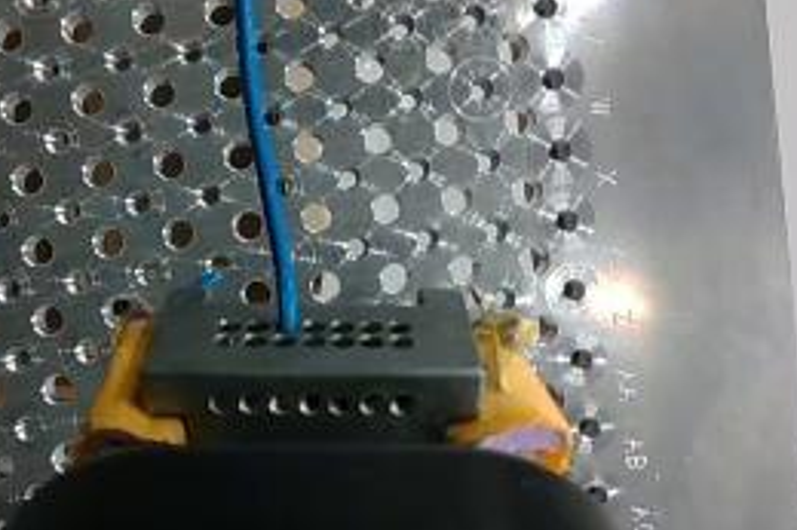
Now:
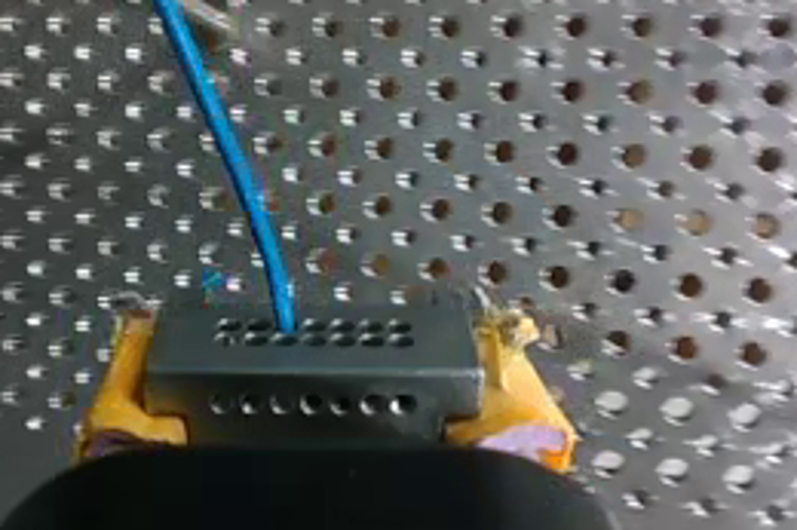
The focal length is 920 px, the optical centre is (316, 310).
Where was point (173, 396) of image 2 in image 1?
moved
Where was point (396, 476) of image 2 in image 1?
on the gripper
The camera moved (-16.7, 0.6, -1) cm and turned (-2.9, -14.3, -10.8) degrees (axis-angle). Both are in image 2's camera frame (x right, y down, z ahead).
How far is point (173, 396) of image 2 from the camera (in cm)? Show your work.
Same point in image 1: it moved, so can't triangulate
Depth ≈ 12.0 cm
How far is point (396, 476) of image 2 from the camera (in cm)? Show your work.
Same point in image 1: it moves with the camera, so can't triangulate
Depth ≈ 8.8 cm
